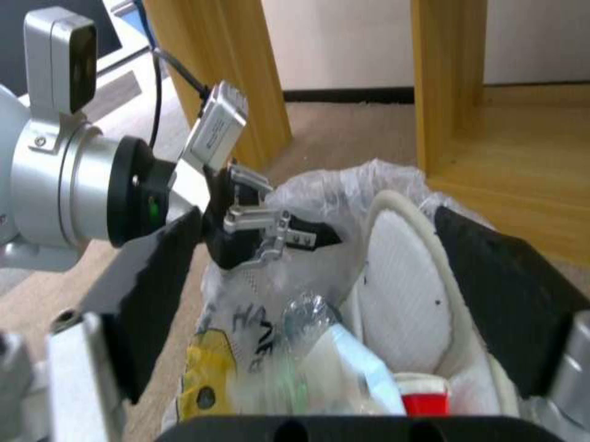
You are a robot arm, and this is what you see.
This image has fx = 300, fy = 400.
Let me know how far beyond the yellow wrapper @ (209,374) the point at (334,21) sits along the viewing direction. Tell me briefly.
Answer: 0.907 m, approximately.
How far does the point at (295,97) lie from the point of view of this shot? Tell me briefly.
Answer: The depth is 1.410 m.
Report the depth value at the point at (255,220). Tell me briefly.
Answer: Somewhere near 0.218 m.
Hey, which is nearer the camera, the point at (208,225) or the point at (454,107)? Tell me briefly.
Answer: the point at (208,225)
How far into the scene is the point at (64,348), counting from the camera? Tell me briefly.
Answer: I'd estimate 0.063 m.
